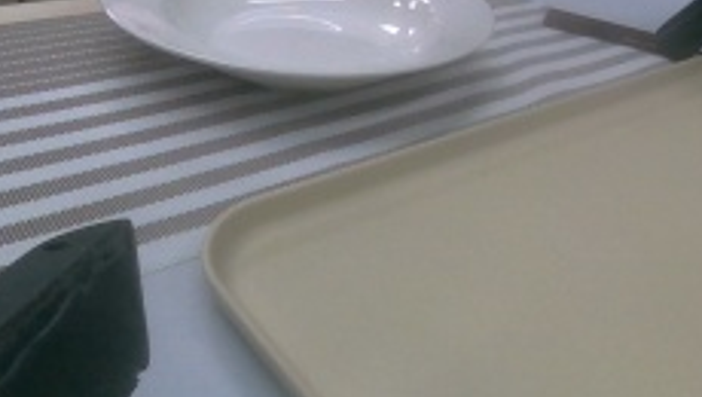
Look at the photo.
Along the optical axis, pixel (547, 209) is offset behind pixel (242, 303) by 2.3 in.
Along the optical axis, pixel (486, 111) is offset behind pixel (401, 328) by 5.4 in.
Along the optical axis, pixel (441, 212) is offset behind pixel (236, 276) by 1.5 in.
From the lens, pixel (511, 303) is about 8.8 in away.
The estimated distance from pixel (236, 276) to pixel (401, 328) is 2.3 in.
